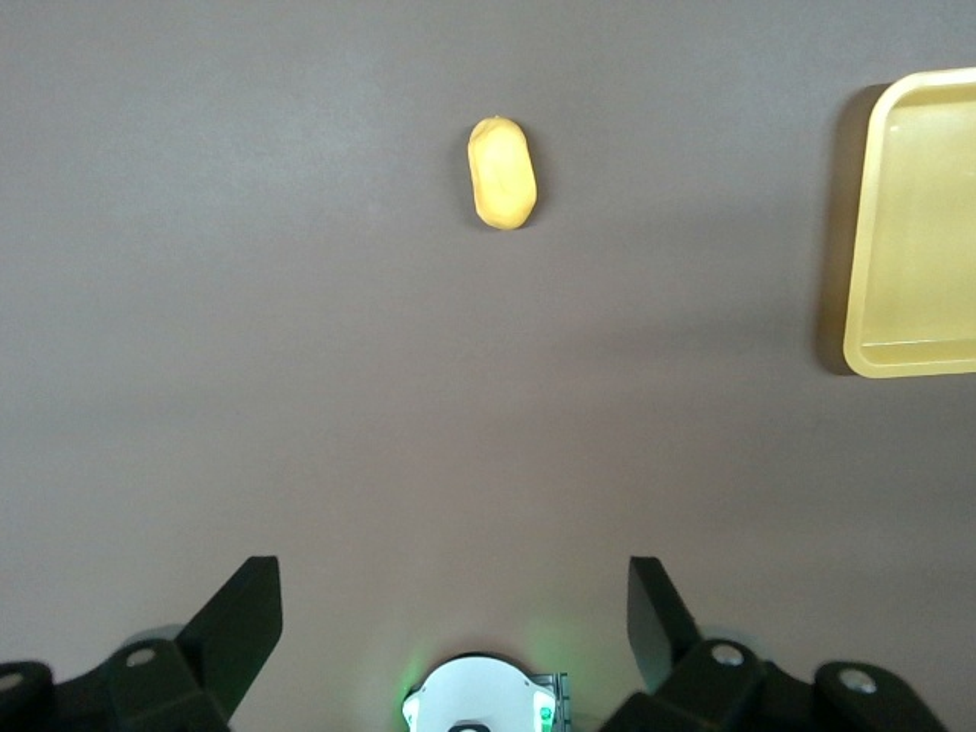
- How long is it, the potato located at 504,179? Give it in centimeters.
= 9.1
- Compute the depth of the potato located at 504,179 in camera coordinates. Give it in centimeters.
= 48.5
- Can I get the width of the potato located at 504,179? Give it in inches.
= 2.0
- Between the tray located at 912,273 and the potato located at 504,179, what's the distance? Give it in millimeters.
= 391
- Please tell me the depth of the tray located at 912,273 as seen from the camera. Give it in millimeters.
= 543
